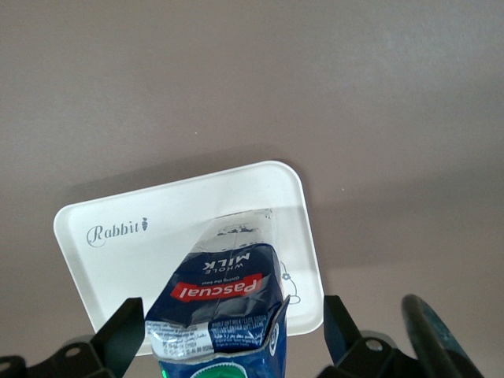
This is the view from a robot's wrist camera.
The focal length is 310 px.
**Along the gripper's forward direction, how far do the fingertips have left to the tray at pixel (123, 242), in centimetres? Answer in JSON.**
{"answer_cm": 20.4}

